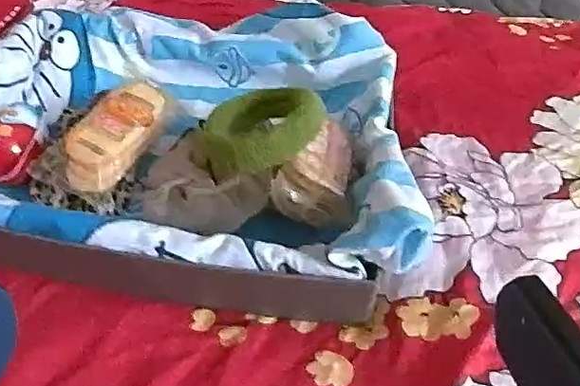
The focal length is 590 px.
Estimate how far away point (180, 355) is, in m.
0.275
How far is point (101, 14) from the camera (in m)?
0.479
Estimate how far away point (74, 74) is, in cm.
46.5
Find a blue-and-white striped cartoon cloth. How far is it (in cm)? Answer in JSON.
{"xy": [62, 57], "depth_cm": 46.0}
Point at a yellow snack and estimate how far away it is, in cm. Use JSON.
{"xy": [124, 121], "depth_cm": 35.2}
